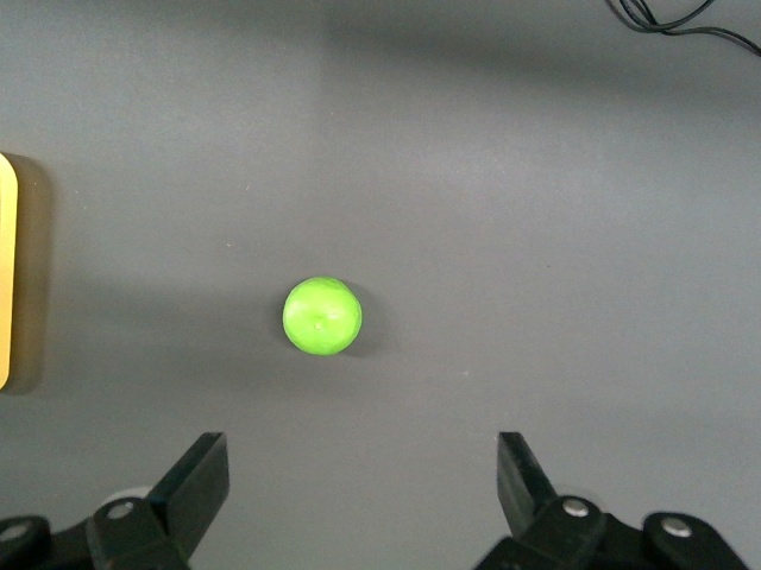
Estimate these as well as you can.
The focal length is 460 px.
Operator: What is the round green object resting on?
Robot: It is resting on a plain grey surface.
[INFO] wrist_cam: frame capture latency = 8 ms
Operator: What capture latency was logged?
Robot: The logged frame capture latency was 8 ms.
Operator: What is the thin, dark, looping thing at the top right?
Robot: A black cable
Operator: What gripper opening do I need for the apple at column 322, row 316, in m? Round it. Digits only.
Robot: 0.08
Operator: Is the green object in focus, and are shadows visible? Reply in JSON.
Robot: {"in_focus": true, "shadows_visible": true}
